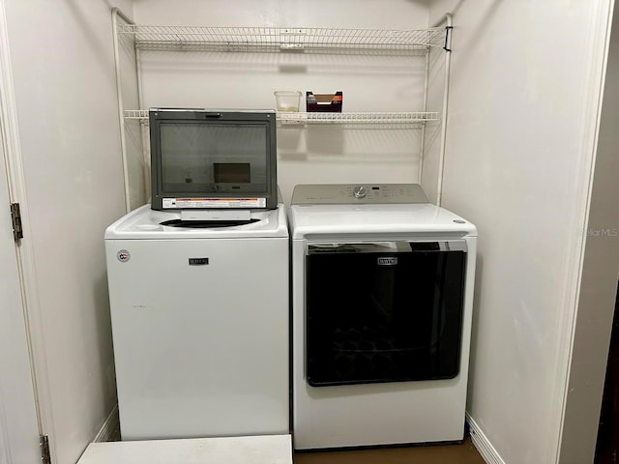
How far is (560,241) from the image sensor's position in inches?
54.1

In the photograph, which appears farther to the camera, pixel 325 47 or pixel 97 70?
pixel 325 47

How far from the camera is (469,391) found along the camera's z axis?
2.06 metres

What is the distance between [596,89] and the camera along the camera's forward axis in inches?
47.4

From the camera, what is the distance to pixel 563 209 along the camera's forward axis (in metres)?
1.36

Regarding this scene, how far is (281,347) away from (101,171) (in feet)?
3.68

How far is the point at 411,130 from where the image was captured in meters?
2.63

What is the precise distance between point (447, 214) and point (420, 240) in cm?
32

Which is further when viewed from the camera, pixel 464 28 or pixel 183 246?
pixel 464 28

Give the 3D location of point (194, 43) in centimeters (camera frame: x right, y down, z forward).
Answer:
(-64, -106, 243)

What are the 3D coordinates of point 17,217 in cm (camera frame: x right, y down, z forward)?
(-90, -5, 133)

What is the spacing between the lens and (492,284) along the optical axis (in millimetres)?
1823

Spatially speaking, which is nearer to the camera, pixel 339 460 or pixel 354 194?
pixel 339 460

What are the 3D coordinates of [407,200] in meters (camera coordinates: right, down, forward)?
(0.53, -0.17, 2.35)

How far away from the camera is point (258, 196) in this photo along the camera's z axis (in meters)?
2.06

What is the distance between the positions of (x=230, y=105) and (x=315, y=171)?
63cm

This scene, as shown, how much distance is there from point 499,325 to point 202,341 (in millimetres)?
1225

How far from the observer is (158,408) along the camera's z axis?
184 centimetres

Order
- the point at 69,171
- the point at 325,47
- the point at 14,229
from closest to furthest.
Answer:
the point at 14,229
the point at 69,171
the point at 325,47

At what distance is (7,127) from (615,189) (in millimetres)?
1794

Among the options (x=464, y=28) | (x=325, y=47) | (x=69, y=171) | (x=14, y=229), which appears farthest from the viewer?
(x=325, y=47)

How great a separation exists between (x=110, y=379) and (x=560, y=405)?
6.17 ft

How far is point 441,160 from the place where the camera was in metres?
2.33
